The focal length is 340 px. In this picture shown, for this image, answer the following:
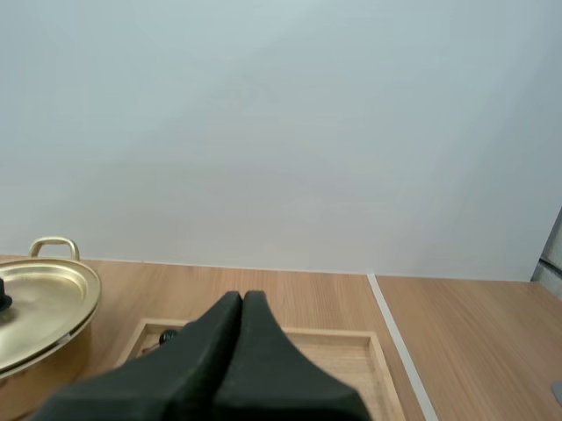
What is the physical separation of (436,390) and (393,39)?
38.8 cm

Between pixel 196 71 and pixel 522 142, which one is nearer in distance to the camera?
pixel 196 71

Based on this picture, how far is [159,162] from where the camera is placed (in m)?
0.46

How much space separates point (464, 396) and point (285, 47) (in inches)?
16.61

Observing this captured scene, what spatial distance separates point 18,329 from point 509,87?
58.0 centimetres

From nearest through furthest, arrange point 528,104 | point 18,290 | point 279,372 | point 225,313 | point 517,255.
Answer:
point 279,372
point 225,313
point 18,290
point 528,104
point 517,255

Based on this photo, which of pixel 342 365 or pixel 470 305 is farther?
pixel 470 305

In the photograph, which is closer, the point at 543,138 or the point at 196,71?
the point at 196,71

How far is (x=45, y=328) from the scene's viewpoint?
28.7 centimetres

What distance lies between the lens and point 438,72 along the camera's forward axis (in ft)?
1.35

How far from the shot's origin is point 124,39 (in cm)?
39.4

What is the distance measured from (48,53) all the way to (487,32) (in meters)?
0.52

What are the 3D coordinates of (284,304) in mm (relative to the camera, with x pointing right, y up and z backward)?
(2, -120, -448)

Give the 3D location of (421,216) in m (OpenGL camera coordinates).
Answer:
(0.200, -0.003, -0.489)

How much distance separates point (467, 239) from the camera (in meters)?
0.51

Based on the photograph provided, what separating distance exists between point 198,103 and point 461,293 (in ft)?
1.49

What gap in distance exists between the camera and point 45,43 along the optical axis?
394 mm

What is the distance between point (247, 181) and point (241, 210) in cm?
4.6

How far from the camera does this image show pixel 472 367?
1.209ft

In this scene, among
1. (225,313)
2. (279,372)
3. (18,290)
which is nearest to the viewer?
(279,372)

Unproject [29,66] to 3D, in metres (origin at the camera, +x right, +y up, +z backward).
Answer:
(-0.304, 0.177, -0.404)

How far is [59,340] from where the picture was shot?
0.896 feet

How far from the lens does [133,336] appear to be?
0.35 metres
